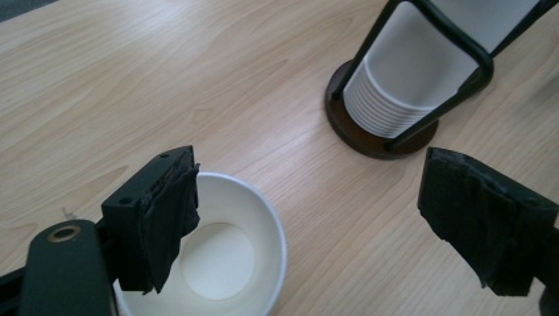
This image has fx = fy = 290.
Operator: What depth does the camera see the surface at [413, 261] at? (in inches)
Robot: Close to 8.8 in.
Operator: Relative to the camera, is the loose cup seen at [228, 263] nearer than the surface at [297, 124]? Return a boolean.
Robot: True
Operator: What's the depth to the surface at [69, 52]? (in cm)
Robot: Close to 26.3 cm.
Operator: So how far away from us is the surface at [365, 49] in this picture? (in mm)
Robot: 200 mm, roughly.
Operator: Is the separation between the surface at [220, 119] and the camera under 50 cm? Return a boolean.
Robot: True
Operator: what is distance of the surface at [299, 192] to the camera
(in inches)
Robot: Approximately 9.3 in.
